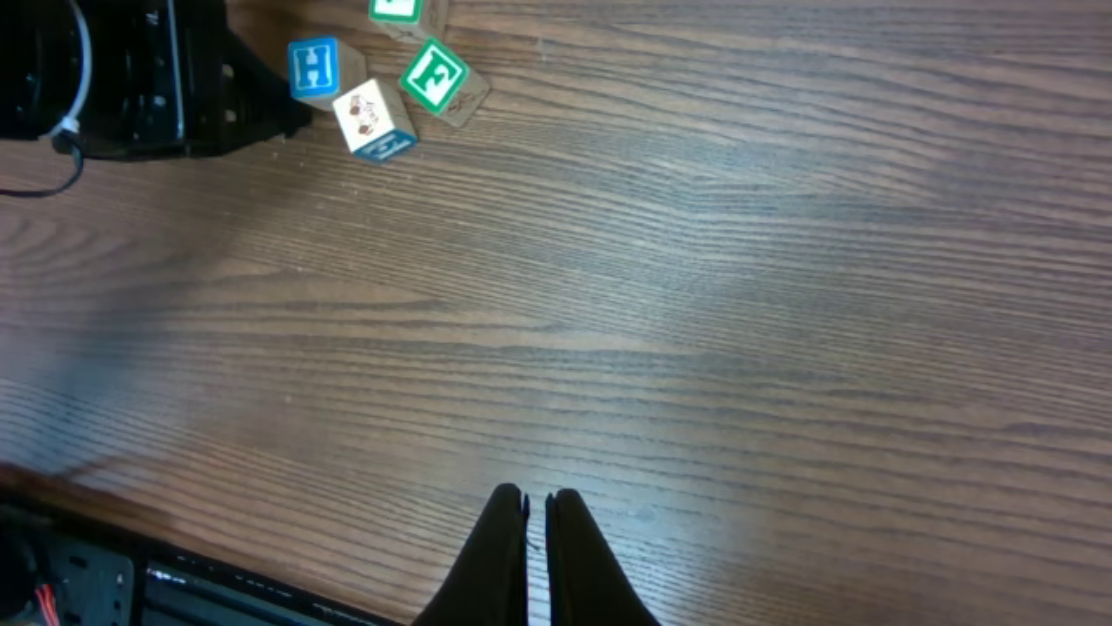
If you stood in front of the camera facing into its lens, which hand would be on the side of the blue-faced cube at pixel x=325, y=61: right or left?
right
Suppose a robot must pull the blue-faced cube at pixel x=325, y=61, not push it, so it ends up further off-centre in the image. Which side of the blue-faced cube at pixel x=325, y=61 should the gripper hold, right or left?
left
